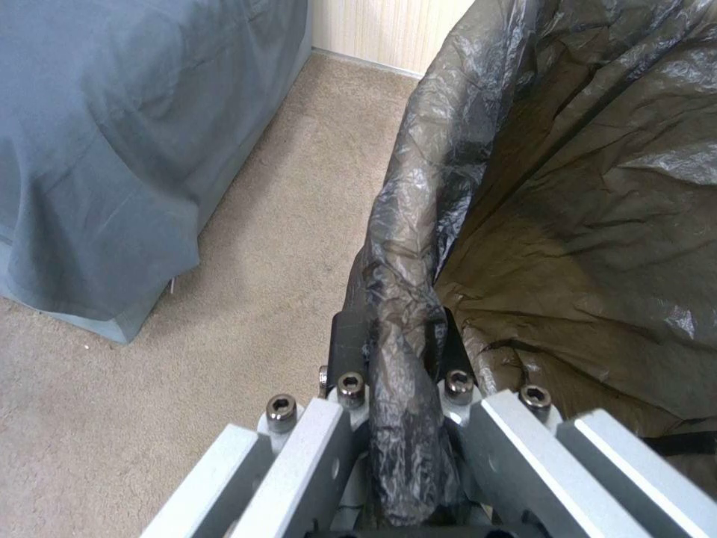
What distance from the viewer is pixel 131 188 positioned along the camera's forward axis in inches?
15.15

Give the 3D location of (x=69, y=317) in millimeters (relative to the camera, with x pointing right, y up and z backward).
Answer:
(-440, -52, -553)

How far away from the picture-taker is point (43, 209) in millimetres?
344

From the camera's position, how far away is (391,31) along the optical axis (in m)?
0.904

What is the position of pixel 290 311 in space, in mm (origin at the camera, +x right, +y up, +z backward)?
(-111, -49, -607)

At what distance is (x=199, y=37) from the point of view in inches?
18.53

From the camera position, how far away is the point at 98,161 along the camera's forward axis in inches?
14.21

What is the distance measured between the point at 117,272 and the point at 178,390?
0.174 metres

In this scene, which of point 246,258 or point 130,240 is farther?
point 246,258

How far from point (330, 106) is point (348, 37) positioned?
0.177 meters

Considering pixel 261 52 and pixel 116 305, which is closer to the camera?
pixel 116 305

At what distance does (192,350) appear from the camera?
56.1 centimetres

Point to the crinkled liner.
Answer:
[582, 225]

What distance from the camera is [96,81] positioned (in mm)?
364

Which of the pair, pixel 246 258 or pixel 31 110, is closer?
pixel 31 110

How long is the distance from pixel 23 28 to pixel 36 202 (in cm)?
15.7

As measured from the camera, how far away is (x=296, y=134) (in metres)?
0.824

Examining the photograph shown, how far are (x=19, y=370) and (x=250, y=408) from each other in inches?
13.41
